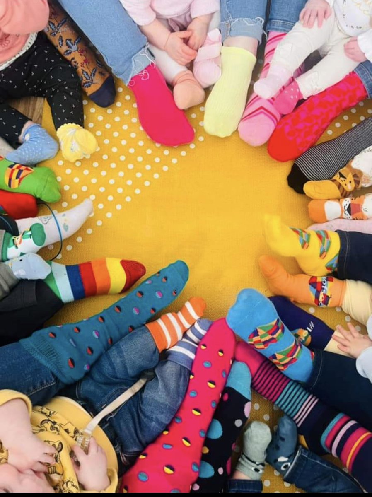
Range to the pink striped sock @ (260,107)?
5 ft
